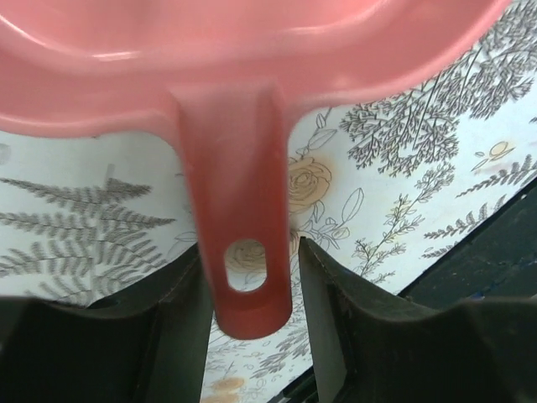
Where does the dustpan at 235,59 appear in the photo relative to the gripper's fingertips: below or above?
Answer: above
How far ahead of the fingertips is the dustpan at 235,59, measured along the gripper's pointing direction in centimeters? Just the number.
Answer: 1.1
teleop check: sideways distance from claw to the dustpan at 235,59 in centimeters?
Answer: 0.6 to the left
